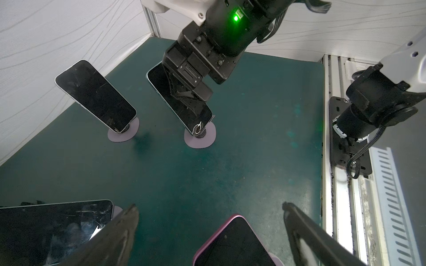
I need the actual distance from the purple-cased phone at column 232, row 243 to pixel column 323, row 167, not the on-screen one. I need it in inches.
11.0
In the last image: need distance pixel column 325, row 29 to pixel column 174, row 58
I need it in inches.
22.3
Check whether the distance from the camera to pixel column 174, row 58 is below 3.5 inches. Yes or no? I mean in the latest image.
No
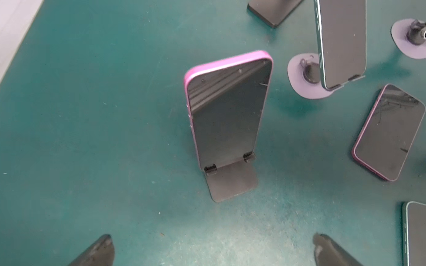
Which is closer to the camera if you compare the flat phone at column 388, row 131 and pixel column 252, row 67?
pixel column 252, row 67
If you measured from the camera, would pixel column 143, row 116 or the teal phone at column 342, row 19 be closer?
teal phone at column 342, row 19
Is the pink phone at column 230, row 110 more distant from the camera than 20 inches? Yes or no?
No
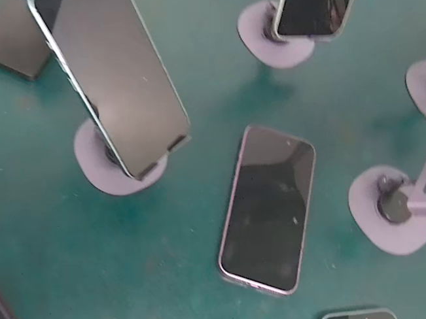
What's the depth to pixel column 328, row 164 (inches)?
18.4
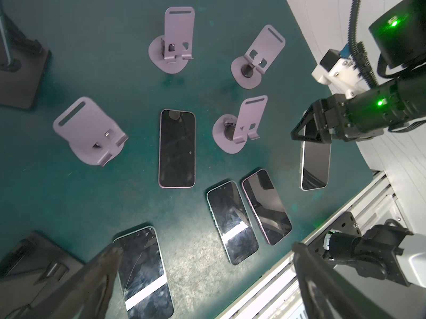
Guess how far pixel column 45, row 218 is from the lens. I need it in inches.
10.7
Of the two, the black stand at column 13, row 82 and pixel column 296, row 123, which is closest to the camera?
black stand at column 13, row 82
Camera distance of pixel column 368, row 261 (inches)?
13.4
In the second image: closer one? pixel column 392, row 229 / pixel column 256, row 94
pixel column 256, row 94
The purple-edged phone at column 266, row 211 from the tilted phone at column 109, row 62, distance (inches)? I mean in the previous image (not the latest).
7.5
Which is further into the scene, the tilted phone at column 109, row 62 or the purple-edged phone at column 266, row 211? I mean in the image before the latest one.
purple-edged phone
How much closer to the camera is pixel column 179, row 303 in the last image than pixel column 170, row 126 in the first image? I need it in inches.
3.4
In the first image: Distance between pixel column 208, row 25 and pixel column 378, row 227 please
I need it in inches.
15.9
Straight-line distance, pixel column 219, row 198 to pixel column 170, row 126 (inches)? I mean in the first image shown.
8.5
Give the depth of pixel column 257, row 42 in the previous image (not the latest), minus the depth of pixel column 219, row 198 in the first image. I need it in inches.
8.4
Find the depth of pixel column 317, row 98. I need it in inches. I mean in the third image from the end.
13.5
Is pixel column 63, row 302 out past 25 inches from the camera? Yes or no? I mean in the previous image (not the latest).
No
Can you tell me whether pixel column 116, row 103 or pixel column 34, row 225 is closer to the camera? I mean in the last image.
pixel column 34, row 225
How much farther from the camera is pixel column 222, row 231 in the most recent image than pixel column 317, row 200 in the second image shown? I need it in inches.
2.5
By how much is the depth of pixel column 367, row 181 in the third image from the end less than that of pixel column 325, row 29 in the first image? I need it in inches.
6.6
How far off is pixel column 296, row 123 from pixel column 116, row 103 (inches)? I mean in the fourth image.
17.1
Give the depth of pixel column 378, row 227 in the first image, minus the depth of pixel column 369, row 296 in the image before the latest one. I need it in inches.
-6.1
